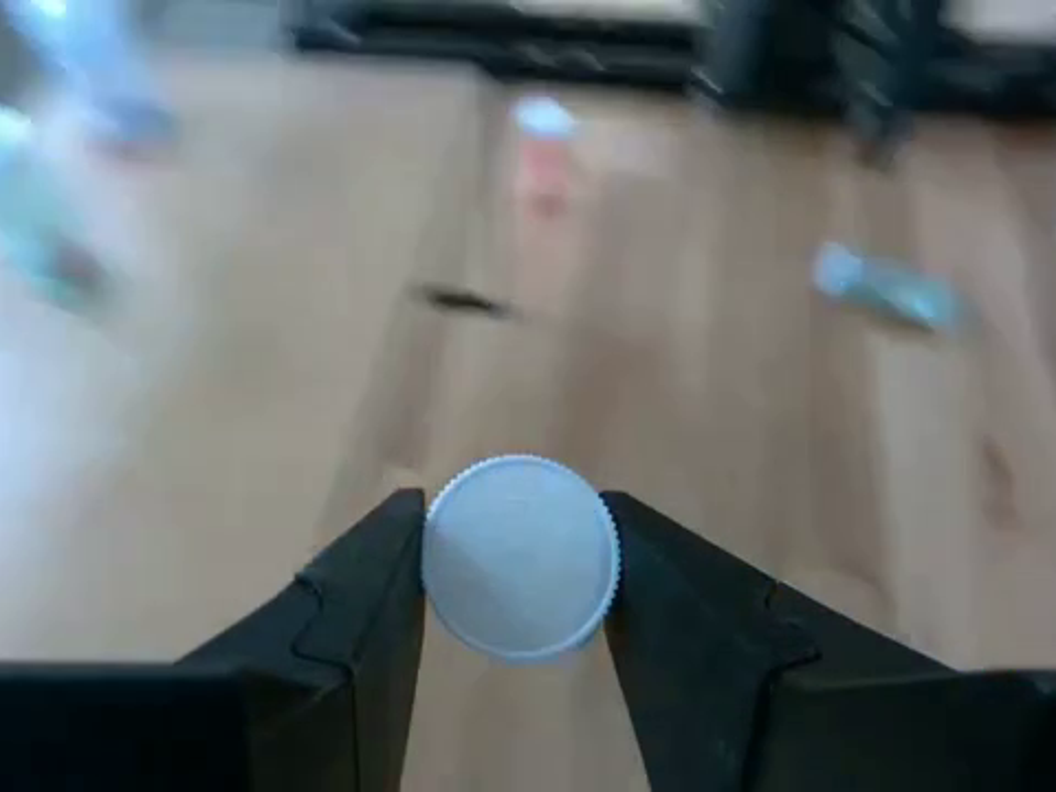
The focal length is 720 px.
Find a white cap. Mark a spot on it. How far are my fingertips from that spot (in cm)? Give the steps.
Where the fingertips would meet: pixel (524, 526), depth: about 11.0 cm
White cap: pixel (520, 529), depth: about 9.1 cm
Ahead = object depth - fingertip depth = 9.1 - 11.0 = -1.9 cm
Right of the fingertips: about -0.2 cm
Down from the fingertips: about -0.3 cm
Straight-line distance = sqrt(ahead^2 + right^2 + down^2) = sqrt((-1.9)^2 + (-0.2)^2 + (-0.3)^2) = 1.9 cm
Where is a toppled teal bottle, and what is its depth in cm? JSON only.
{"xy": [876, 284], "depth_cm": 39.7}
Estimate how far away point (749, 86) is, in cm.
49.2
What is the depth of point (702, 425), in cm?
36.8
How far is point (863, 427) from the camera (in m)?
0.360
